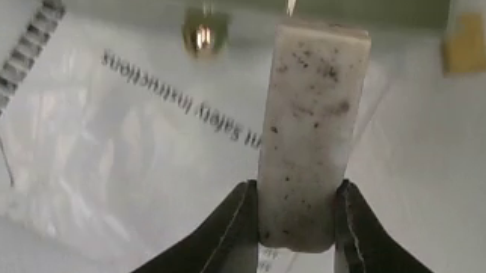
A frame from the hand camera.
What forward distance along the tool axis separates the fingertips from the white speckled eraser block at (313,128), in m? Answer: Looks like 0.006 m.
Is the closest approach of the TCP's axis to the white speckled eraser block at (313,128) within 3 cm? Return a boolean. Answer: True
